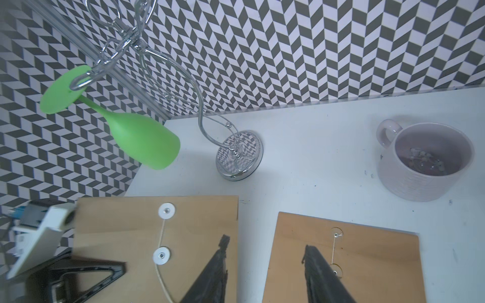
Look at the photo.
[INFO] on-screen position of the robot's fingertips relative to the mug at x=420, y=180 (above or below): below
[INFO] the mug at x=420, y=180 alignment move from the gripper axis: right 23.4 cm, down 4.8 cm
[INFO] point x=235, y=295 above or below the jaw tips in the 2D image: below
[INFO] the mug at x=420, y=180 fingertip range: 27.9 cm
